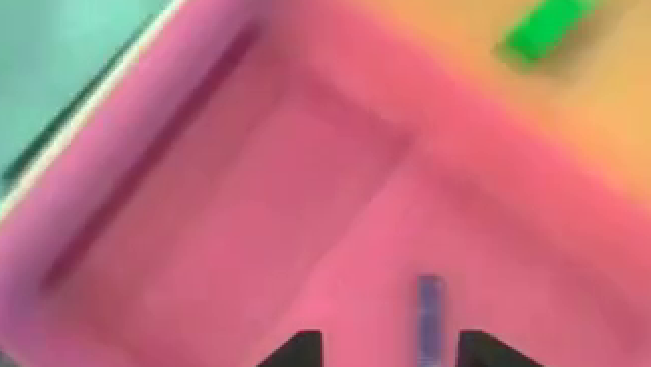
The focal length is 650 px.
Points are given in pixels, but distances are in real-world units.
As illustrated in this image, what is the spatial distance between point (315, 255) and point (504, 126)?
10.5cm

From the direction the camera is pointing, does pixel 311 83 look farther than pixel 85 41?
No

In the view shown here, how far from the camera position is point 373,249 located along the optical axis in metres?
0.30

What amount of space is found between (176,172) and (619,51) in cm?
22.3

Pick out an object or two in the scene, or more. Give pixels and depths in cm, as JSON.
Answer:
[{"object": "pink bin", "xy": [95, 224], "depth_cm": 30.7}, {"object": "green eraser", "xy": [549, 23], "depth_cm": 31.8}]

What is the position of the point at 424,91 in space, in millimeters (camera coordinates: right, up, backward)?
(42, 38, -283)

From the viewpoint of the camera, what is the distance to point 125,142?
0.29 m

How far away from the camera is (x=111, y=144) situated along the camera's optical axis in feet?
0.92

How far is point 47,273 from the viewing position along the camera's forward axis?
296 mm

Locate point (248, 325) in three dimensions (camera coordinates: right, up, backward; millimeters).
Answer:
(-35, -66, -299)

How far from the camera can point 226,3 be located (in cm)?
29.2

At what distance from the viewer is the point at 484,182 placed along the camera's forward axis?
309 mm

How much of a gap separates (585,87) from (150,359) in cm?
24.4

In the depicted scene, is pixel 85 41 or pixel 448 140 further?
pixel 85 41

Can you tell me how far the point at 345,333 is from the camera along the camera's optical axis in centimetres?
29.6

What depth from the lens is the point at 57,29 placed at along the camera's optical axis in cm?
130.4

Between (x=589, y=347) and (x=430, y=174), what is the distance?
4.29 inches

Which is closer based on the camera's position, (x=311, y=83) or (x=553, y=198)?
(x=553, y=198)
